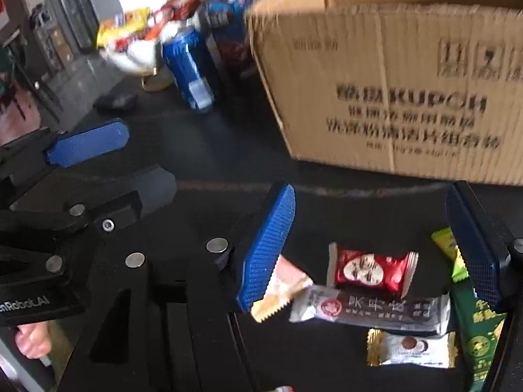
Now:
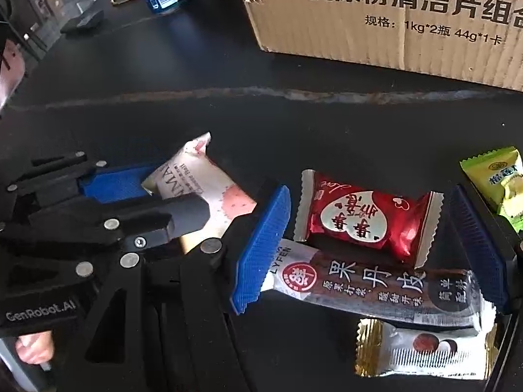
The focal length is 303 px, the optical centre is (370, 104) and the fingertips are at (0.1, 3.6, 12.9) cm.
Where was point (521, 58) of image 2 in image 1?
[472, 163]
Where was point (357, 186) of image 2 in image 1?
[364, 251]
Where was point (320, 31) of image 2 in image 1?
[335, 149]
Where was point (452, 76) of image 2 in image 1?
[427, 176]
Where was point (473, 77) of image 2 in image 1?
[441, 176]
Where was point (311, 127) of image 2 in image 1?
[332, 214]
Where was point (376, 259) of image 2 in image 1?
[377, 294]
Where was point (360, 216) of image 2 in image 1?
[366, 269]
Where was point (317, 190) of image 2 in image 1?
[340, 255]
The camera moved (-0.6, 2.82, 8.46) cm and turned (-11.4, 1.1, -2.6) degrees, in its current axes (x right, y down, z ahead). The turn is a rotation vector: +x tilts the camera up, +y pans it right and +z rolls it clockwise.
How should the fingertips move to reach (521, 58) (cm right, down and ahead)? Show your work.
In image 1: (472, 163)
Lens distortion: too large to triangulate
Estimated depth ≈ 14.3 cm
Right of the camera ≈ 7.9 cm
Down from the camera ≈ -2.4 cm
From the fingertips = (right, down, depth) - fingertips = (7.9, -2.4, 14.3) - (0.1, 3.6, 12.9) = (7.8, -6.0, 1.4) cm
Between the fingers? no
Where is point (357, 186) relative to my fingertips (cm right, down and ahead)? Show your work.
In image 1: (364, 251)
Lens distortion: too large to triangulate
Estimated depth ≈ 12.5 cm
Right of the camera = (x - centre x) × depth / focal length = (357 - 370) × 12.5 / 303 = -0.5 cm
Down from the camera = (y - centre y) × depth / focal length = (186 - 104) × 12.5 / 303 = 3.4 cm
From the fingertips = (right, down, depth) - fingertips = (-0.5, 3.4, 12.5) - (0.1, 3.6, 12.9) = (-0.6, -0.2, -0.4) cm
Between the fingers? yes
